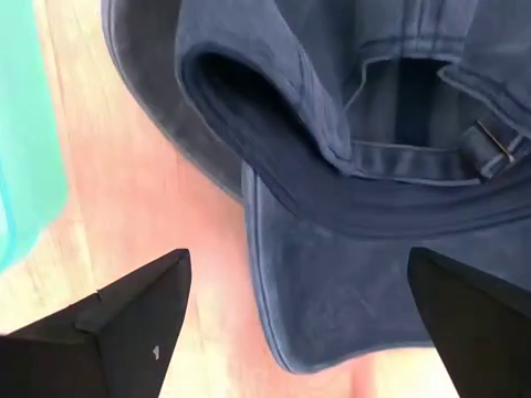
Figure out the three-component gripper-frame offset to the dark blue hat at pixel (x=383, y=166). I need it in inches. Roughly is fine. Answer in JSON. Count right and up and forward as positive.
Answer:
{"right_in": 2, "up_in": 1, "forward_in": 2}
